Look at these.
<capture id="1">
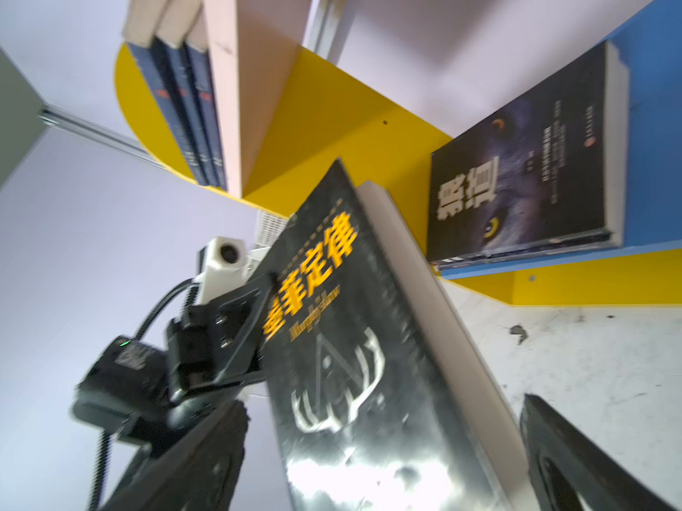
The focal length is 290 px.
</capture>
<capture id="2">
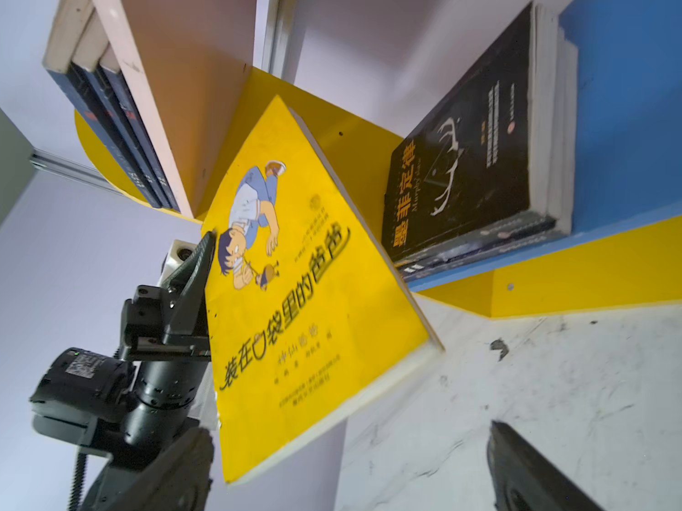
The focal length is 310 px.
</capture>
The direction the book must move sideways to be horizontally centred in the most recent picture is left.
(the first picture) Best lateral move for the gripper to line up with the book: right.
